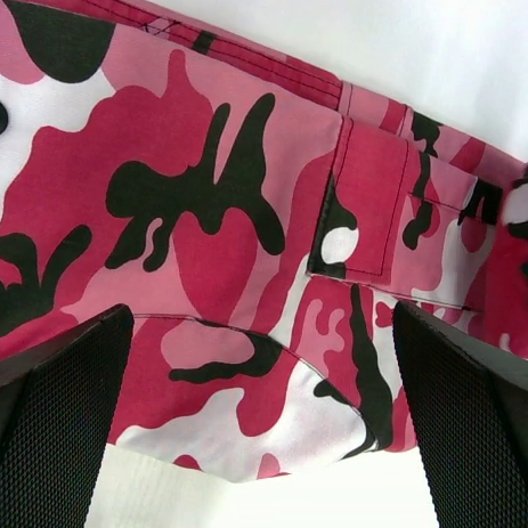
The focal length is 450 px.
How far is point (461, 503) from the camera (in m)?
0.097
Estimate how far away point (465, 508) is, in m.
0.095
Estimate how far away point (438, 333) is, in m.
0.110
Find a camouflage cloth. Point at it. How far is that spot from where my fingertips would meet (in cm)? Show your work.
Where the fingertips would meet: at (258, 311), depth: about 14.9 cm
Camouflage cloth: at (181, 173), depth: about 24.4 cm
Forward = object depth - fingertip depth = 24.4 - 14.9 = 9.5 cm
Right of the fingertips: about -4.3 cm
Down from the fingertips: about -6.3 cm
Total distance = sqrt(forward^2 + right^2 + down^2) = sqrt(9.5^2 + (-4.3)^2 + (-6.3)^2) = 12.2 cm
